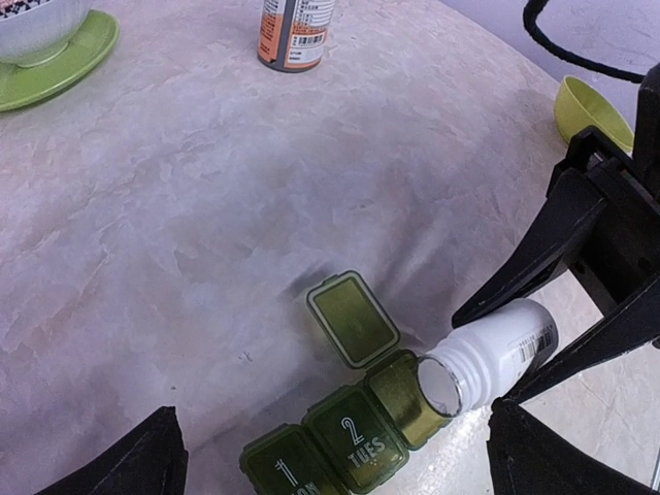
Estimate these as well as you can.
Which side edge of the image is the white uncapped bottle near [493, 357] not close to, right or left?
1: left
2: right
1

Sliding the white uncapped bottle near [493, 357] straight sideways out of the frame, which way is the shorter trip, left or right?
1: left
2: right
2

